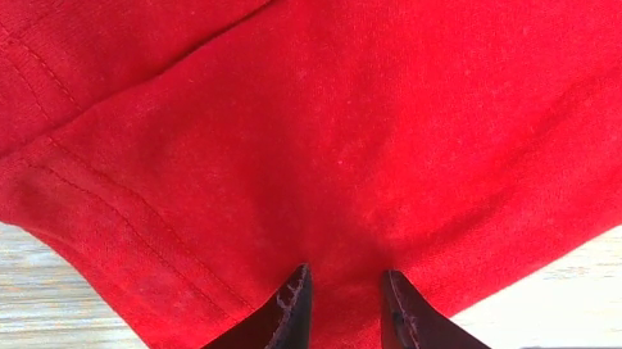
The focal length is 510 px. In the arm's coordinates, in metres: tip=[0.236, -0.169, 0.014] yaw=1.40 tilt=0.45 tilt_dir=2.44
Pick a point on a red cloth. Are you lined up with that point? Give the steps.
Red cloth: at (213, 100)
Spot straight below the gripper: (344, 273)
Offset right in the image ≈ -0.032 m
Offset up in the image ≈ 0.054 m
Image right, in the arm's axes = (cos(yaw), sin(yaw)) = (cos(1.40), sin(1.40)) = (0.170, 0.985)
Image up, in the arm's axes = (-sin(yaw), cos(yaw)) = (-0.985, 0.170)
Move = offset right * image right + offset up * image up = -0.032 * (0.170, 0.985) + 0.054 * (-0.985, 0.170) = (-0.059, -0.022) m
Target = tip + move = (0.236, -0.169) + (-0.059, -0.022) = (0.177, -0.191) m
Distance to move = sqrt((-0.059)^2 + (-0.022)^2) = 0.063 m
Lined up (within 0.02 m)? 0.063 >= 0.02, so no
